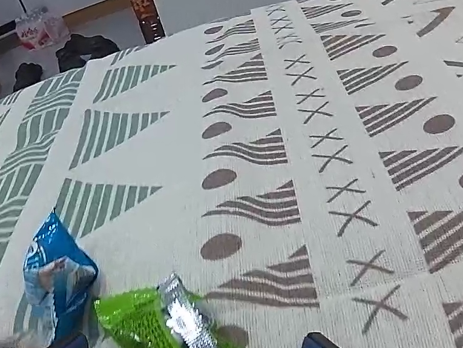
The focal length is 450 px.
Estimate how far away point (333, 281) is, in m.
0.169
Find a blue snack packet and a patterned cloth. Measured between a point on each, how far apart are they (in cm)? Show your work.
Blue snack packet: pixel (58, 270), depth ≈ 19.0 cm
Patterned cloth: pixel (424, 174), depth ≈ 18.7 cm
Gap in the image plane ≈ 17.0 cm
Depth gap = 19.0 - 18.7 = 0.3 cm
Total distance = sqrt(gap in the image plane^2 + depth gap^2) = sqrt(17.0^2 + 0.3^2) = 17.0 cm
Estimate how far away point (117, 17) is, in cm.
221.7
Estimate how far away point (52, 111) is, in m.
0.383
